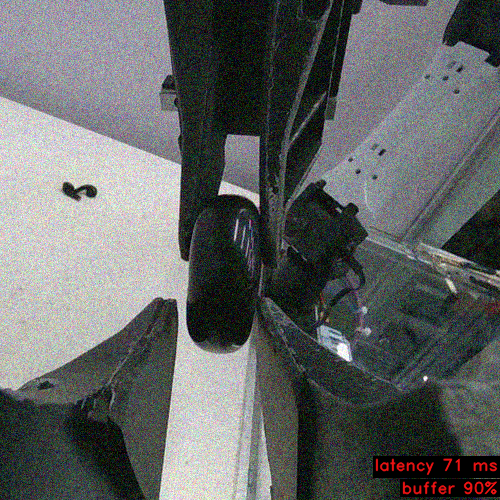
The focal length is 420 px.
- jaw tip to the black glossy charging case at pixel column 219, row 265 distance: 3.6 cm
